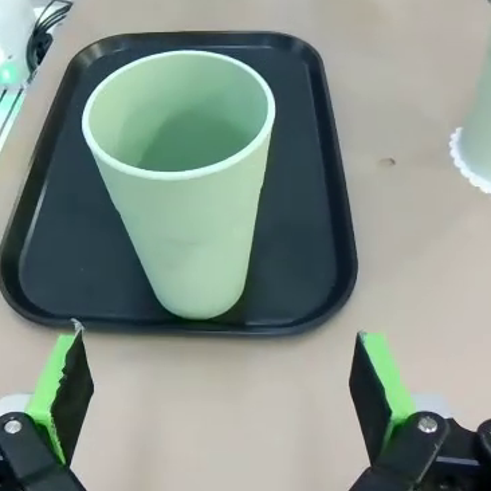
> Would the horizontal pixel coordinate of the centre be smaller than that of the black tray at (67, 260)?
no
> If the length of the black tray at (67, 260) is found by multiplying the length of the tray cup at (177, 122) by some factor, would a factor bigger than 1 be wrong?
no
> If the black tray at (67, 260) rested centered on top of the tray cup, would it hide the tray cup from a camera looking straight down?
yes
